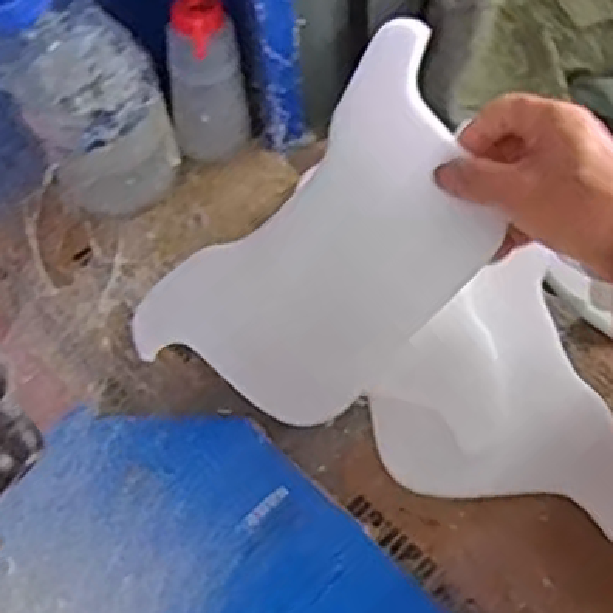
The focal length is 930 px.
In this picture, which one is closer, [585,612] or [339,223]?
[585,612]

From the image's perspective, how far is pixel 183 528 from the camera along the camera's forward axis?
495 millimetres

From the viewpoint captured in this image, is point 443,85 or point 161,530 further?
point 443,85

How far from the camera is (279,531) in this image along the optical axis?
19.39 inches

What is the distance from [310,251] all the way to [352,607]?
205 millimetres

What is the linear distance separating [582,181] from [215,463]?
0.25 meters

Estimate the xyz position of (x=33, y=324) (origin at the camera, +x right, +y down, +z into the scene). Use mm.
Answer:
(-170, 11, 580)

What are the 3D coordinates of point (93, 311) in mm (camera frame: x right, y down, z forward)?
(-133, 3, 581)

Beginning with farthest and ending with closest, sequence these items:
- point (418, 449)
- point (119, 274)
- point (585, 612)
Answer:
point (119, 274) → point (418, 449) → point (585, 612)

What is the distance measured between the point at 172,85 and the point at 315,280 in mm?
164

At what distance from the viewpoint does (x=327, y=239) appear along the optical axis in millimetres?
557

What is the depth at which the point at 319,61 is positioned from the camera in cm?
85.6

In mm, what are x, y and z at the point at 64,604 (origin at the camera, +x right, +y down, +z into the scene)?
(-124, 153, 480)

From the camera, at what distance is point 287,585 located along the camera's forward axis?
0.48m

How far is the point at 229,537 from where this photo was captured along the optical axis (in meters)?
0.49

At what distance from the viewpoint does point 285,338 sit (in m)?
0.55

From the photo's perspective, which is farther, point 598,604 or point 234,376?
point 234,376

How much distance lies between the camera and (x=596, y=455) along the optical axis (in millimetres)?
500

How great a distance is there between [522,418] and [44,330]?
293mm

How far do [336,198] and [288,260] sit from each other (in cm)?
4.7

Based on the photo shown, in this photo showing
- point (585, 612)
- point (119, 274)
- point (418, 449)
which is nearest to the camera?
point (585, 612)

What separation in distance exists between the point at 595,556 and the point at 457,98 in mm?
323

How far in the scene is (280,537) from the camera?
491mm
